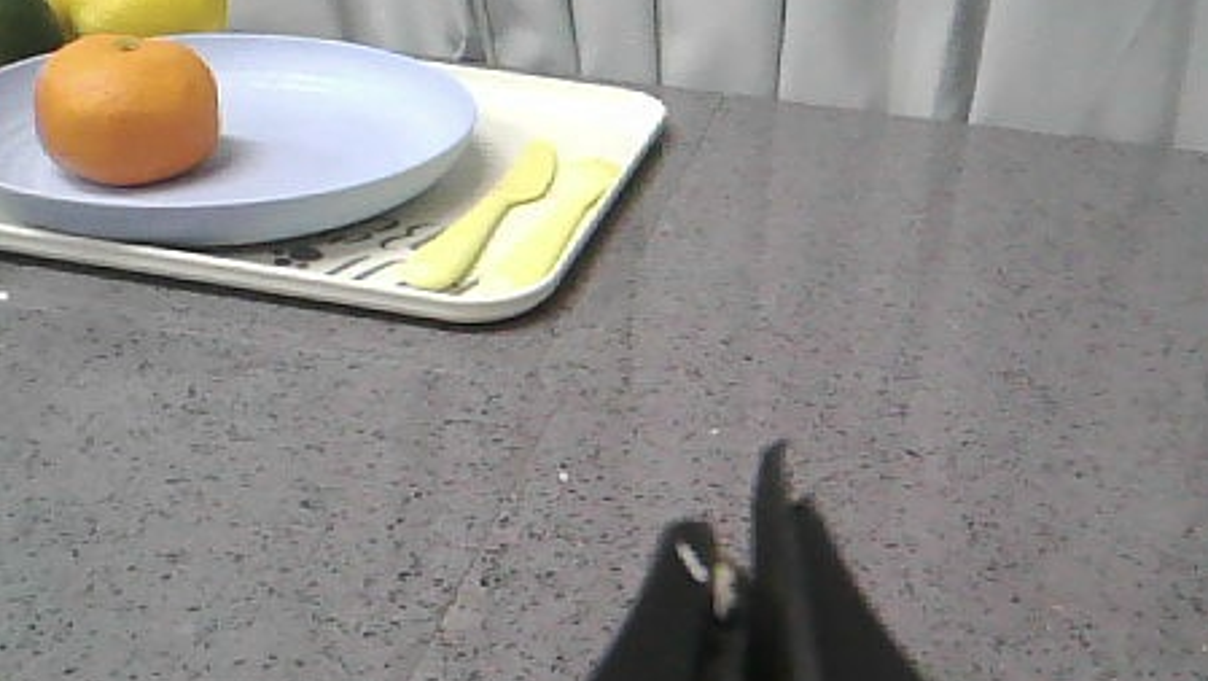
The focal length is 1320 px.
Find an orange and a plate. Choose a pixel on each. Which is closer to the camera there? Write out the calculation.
Orange: pixel (127, 109), depth ≈ 54.5 cm
Plate: pixel (337, 130), depth ≈ 66.4 cm
Depths: 54.5 < 66.4
Answer: orange
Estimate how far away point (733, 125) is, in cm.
72.8
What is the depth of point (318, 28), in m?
0.81
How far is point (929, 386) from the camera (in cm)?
48.8
